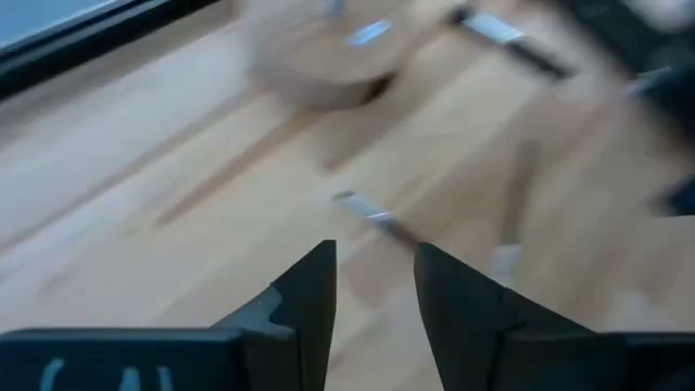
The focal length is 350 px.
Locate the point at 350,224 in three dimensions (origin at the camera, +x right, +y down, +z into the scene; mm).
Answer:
(0, 19, 253)

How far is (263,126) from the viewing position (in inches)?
10.39

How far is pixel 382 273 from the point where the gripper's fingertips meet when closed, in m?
0.141

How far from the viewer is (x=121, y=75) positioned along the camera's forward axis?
9.99 inches

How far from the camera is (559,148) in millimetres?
316

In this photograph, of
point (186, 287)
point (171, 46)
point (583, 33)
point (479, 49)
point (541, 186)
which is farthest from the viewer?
point (583, 33)

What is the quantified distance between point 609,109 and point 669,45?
11.2cm

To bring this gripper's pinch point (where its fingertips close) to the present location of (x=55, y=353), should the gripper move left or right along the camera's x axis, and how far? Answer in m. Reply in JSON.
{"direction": "left", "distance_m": 0.039}

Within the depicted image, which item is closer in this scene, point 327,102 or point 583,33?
point 327,102

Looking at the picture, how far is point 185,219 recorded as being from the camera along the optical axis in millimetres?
230

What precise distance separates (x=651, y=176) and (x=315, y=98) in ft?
1.051

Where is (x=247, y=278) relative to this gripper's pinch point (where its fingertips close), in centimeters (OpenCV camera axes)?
(-7.7, 3.3, 11.7)

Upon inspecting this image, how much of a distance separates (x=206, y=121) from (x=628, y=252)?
0.356 metres

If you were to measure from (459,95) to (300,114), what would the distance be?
0.476 ft

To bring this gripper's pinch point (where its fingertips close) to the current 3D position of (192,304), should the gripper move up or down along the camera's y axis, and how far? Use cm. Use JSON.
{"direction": "down", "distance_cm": 4.6}

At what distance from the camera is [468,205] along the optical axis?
0.278m

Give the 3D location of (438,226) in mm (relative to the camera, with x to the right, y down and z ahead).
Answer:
(66, 21, 266)

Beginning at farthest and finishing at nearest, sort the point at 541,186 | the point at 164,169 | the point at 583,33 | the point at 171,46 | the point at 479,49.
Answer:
the point at 583,33 > the point at 479,49 > the point at 541,186 > the point at 171,46 > the point at 164,169

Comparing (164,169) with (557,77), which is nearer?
(164,169)

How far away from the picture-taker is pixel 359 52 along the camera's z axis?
265 millimetres

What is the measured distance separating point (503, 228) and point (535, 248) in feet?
0.100

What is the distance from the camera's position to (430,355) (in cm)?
23.4

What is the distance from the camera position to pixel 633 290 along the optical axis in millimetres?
282

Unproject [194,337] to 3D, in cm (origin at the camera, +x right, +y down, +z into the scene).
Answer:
(-1.5, 1.3, 3.4)

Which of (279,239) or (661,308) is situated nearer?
(279,239)

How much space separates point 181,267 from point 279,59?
0.515 ft

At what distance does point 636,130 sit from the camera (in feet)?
1.128
